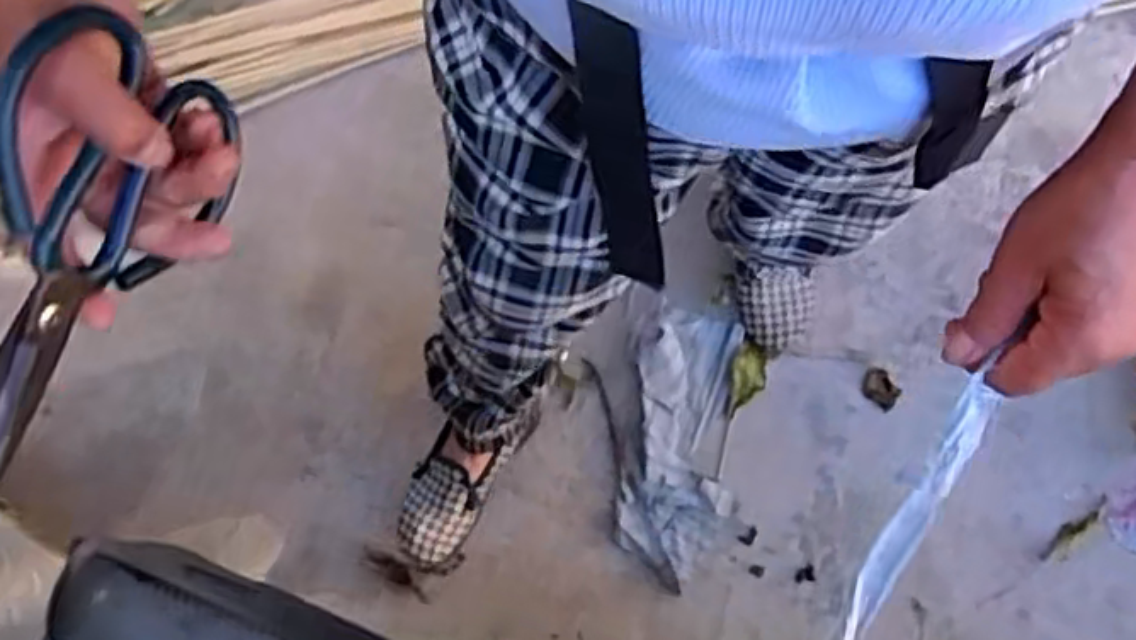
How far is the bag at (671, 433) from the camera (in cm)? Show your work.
Opposite edges: (690, 308), (666, 587)
True size ≈ 31.5 cm
Size in pixels = √((690 - 666)² + (587 - 308)²) = 280 px
Focal length ≈ 1050 px
Distance = focal length · true size / size in pixels = 1050 · 31.5 / 280 = 118.1 cm
